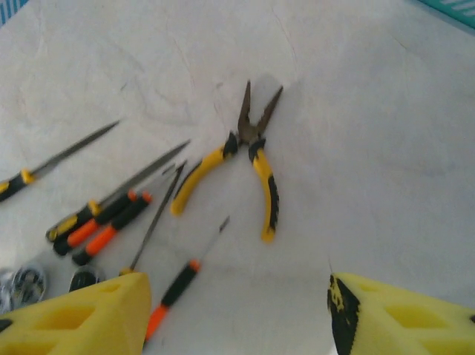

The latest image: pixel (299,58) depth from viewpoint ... 30.1 cm
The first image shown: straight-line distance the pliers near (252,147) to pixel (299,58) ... 11.3 cm
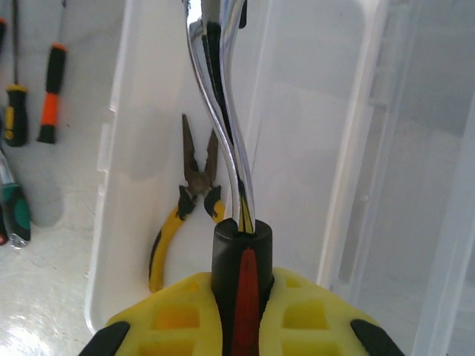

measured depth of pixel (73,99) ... 28.1 cm
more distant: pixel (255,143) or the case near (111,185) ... pixel (255,143)
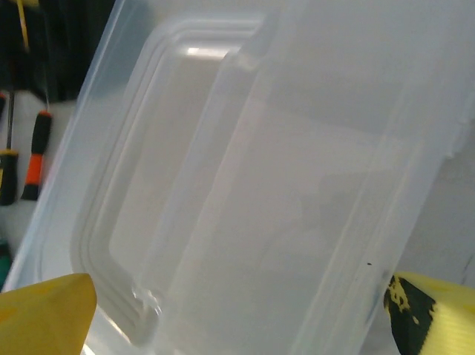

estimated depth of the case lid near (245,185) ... 21.4 cm
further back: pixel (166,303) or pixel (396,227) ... pixel (166,303)
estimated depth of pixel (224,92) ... 23.4 cm
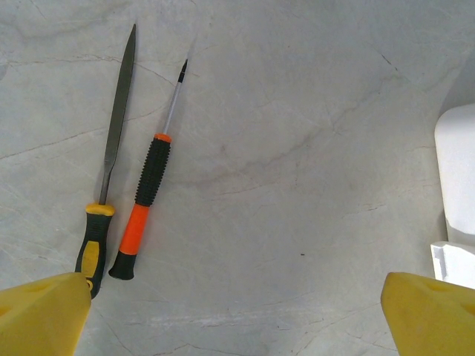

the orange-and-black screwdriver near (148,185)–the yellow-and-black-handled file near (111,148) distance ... 3.4 cm
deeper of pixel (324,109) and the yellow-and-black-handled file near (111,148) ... pixel (324,109)
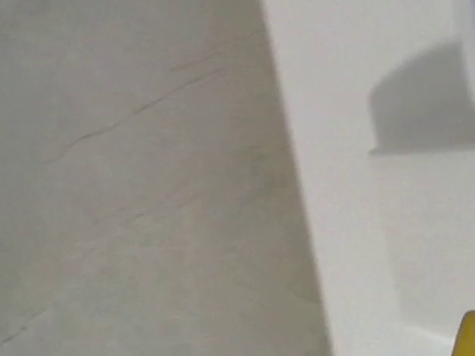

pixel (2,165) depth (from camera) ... 18.1 cm
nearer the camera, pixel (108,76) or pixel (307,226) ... pixel (108,76)
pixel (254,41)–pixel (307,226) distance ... 7.3 cm
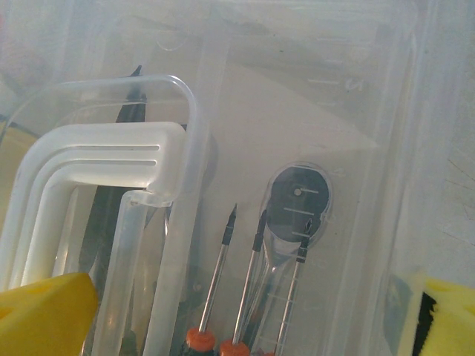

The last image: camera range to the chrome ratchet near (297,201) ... 18.6 cm
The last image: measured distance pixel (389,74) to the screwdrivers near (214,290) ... 17.7 cm
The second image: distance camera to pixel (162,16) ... 20.6 cm
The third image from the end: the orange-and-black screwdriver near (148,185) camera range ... 18.2 cm
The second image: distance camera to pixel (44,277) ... 29.9 cm
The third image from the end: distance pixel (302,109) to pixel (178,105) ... 8.8 cm
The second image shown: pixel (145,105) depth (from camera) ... 21.0 cm
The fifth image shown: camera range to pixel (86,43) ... 19.3 cm
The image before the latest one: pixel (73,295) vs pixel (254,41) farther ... pixel (254,41)
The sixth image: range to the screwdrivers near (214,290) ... 19.4 cm
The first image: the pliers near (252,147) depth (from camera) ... 27.2 cm
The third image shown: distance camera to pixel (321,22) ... 21.2 cm
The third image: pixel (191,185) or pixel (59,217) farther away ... pixel (59,217)
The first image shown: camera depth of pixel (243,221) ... 26.9 cm
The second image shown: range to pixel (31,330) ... 30.6 cm
